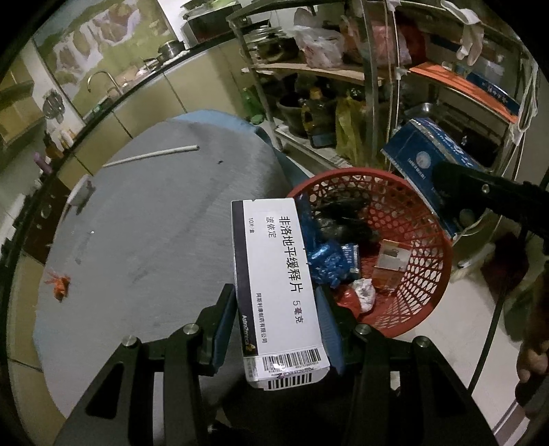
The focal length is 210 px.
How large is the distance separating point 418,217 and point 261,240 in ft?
0.826

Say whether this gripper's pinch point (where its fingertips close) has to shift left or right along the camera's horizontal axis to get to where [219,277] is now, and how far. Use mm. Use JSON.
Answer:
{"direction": "left", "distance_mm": 54}

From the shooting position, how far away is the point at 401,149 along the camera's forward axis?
0.116 m

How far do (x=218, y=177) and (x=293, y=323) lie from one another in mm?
232

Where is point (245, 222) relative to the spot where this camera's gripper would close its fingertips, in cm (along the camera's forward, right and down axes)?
(0.5, -1.8, -4.3)

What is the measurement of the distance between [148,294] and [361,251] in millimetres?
329

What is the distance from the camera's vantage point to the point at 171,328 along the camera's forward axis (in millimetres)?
186

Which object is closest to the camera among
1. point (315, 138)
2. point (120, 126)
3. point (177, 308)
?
point (177, 308)

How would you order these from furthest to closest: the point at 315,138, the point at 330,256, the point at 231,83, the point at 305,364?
the point at 231,83 > the point at 315,138 > the point at 330,256 > the point at 305,364

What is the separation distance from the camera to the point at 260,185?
25.1 centimetres

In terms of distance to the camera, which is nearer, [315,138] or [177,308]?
[177,308]

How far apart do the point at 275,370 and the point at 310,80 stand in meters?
1.030

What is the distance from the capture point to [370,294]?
0.286 metres

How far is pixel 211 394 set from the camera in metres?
0.153

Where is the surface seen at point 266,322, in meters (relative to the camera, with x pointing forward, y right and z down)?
(0.106, -0.004, 0.046)

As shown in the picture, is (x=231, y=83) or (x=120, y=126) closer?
(x=120, y=126)

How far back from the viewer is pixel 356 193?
1.033 ft

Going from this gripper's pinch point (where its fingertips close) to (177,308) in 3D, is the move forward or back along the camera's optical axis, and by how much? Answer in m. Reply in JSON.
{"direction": "forward", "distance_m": 0.066}

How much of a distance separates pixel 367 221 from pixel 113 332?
0.440m

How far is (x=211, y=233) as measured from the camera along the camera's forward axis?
0.761 feet

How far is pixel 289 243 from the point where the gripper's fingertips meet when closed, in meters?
0.032

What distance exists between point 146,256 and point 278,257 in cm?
21.7

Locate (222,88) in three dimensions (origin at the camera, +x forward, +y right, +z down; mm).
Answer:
(1247, -382, -1082)

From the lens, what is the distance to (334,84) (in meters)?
0.691

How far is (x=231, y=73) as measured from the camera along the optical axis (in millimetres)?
1191

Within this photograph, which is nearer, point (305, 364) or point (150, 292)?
point (305, 364)

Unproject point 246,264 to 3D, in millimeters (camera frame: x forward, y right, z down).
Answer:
(122, -16, 17)
